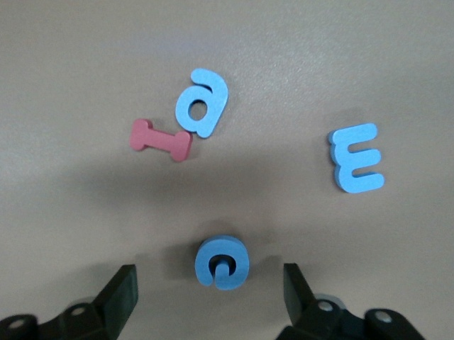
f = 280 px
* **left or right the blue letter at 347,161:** Right.
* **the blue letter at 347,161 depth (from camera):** 0.146 metres.
